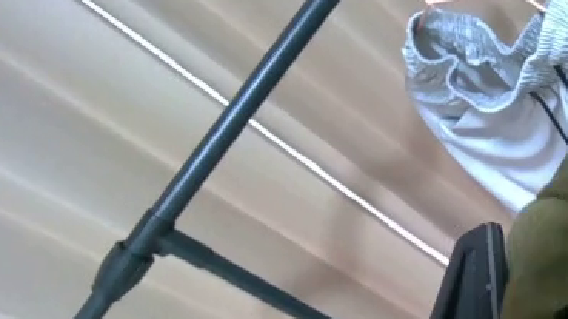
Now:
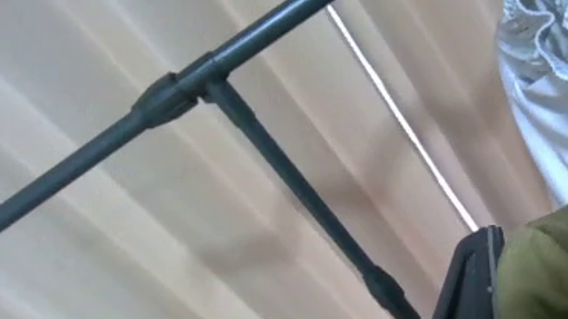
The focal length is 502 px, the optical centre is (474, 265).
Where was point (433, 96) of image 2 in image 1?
[367, 159]
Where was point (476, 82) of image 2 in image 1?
[404, 133]
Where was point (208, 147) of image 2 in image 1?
[175, 285]
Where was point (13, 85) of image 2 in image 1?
out of view
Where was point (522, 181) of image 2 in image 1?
[479, 203]
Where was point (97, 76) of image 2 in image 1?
[46, 260]
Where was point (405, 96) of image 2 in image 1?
[341, 168]
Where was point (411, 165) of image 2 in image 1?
[370, 228]
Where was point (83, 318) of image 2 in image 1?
out of view
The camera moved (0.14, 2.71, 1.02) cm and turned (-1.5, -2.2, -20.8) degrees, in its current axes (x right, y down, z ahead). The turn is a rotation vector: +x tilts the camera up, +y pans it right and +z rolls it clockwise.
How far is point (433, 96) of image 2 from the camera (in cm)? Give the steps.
Match in image 1: (367, 159)
Lens distortion: small
With the camera's turn undone = (367, 159) rotated by (1.5, 2.2, 20.8) degrees = (433, 118)
Disparity in y = 118 − 96 = 22 px
Pixels from centre = 118 − 265 = -147 px
Depth = (focal length × move down − pixels from centre × move ahead) ÷ disparity = (502 × 2.71 − (-147) × 1.02) ÷ 22 = (1360.42 − (-149.94)) ÷ 22 = 1510.36 ÷ 22 = 68.7 cm
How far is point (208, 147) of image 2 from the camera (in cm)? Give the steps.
Match in image 1: (175, 285)
Lens distortion: small
With the camera's turn undone = (175, 285) rotated by (1.5, 2.2, 20.8) degrees = (214, 170)
Disparity in y = 170 − 147 = 23 px
Pixels from centre = 170 − 265 = -95 px
Depth = (focal length × move down − pixels from centre × move ahead) ÷ disparity = (502 × 2.71 − (-95) × 1.02) ÷ 23 = (1360.42 − (-96.9)) ÷ 23 = 1457.32 ÷ 23 = 63.4 cm
